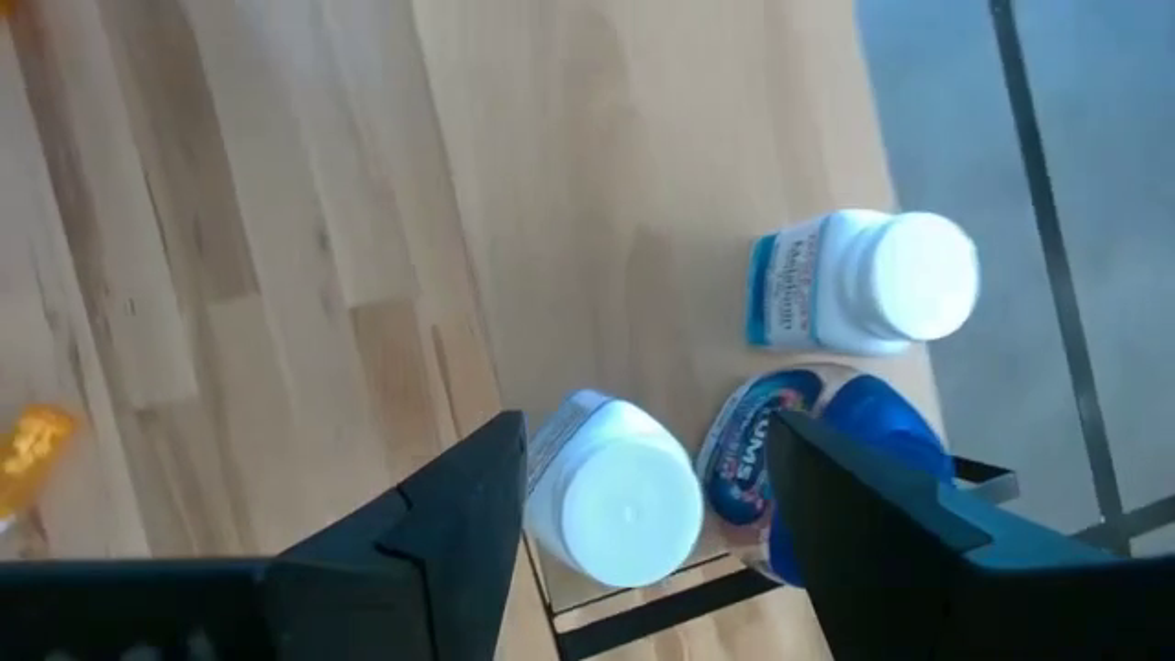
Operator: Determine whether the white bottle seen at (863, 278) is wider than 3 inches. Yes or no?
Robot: no
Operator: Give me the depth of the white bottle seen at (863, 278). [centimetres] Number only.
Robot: 17.8
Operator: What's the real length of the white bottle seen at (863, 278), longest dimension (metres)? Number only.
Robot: 0.082
